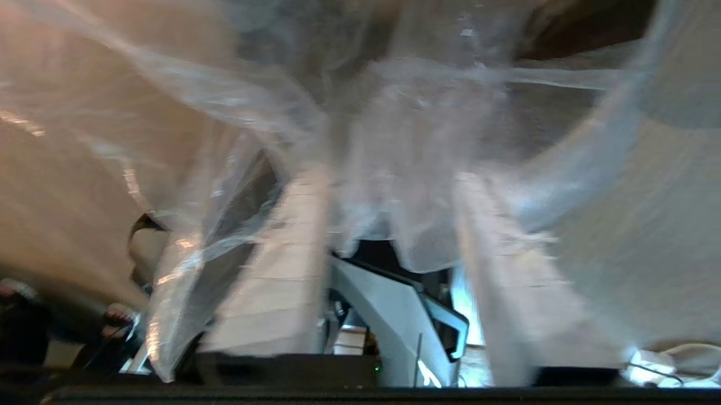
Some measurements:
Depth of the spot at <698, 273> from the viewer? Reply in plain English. Roughly 670 millimetres from the viewpoint.
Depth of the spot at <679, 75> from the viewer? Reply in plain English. Roughly 426 millimetres from the viewpoint.
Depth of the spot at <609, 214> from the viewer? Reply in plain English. Roughly 612 millimetres from the viewpoint.
